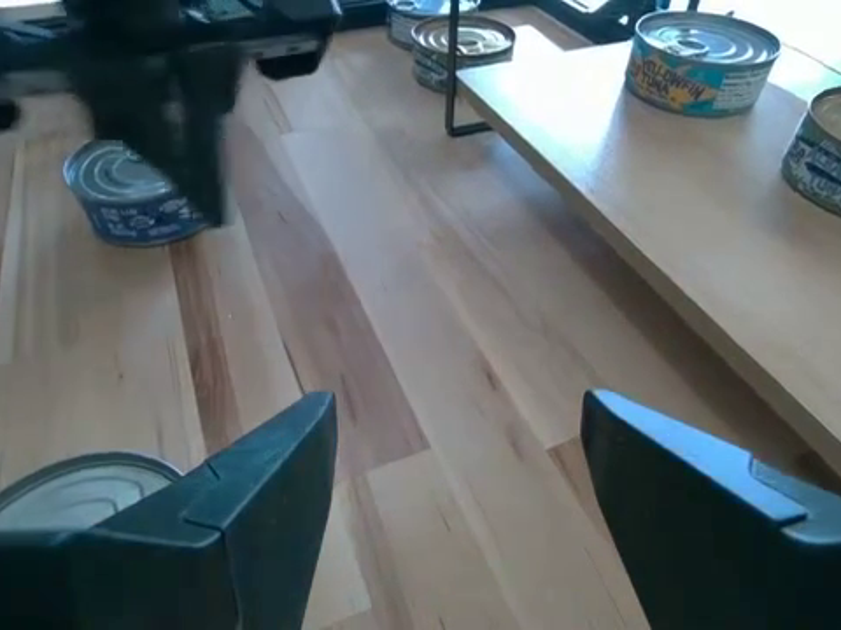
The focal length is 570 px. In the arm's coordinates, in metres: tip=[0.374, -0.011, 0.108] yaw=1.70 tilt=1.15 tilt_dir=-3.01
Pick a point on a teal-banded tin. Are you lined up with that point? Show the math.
Teal-banded tin: at (705, 55)
Where the gripper would land if lowered straight down: (446, 616)
Error right in the picture ≈ 0.161 m
Error up in the picture ≈ 0.280 m
Picture right, in the arm's axes = (cos(yaw), sin(yaw)) = (cos(1.70), sin(1.70)) = (-0.129, 0.992)
Picture up, in the arm's axes = (-sin(yaw), cos(yaw)) = (-0.992, -0.129)
Move = error right * picture right + error up * picture up = 0.161 * (-0.129, 0.992) + 0.280 * (-0.992, -0.129) = (-0.299, 0.124) m
Target = tip + move = (0.374, -0.011) + (-0.299, 0.124) = (0.075, 0.113) m
Distance to move = sqrt((-0.299)^2 + 0.124^2) = 0.324 m
Lined up (within 0.02 m)? 0.324 >= 0.02, so no
